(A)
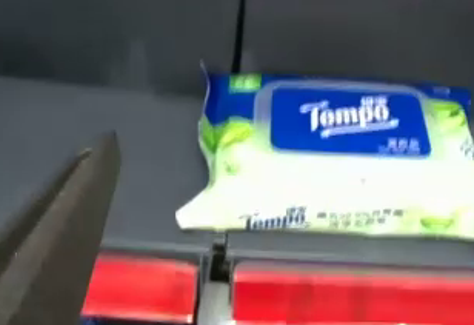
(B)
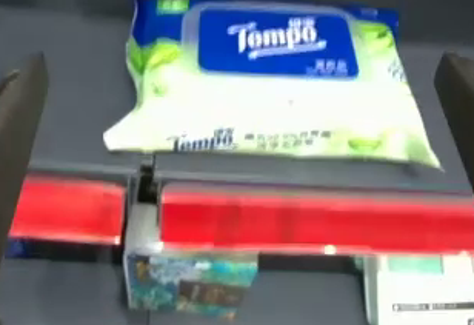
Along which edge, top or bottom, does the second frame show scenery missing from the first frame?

Bottom.

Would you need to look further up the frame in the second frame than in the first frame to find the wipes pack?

Yes.

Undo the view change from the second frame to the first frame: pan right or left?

Right.

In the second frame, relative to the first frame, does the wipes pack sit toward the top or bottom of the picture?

Top.

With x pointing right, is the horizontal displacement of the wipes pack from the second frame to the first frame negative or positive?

Positive.

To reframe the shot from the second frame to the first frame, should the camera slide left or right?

Left.

